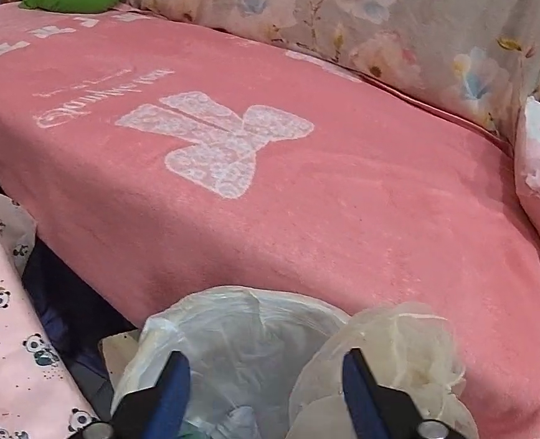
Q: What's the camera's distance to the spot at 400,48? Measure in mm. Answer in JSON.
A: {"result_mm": 816}
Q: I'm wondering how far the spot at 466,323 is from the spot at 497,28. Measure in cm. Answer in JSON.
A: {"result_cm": 69.6}
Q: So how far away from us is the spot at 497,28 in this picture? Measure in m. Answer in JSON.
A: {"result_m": 0.679}
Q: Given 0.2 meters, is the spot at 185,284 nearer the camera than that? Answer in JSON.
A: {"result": false}
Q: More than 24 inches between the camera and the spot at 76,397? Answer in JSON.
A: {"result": false}
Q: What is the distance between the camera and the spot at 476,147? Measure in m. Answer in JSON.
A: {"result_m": 0.769}
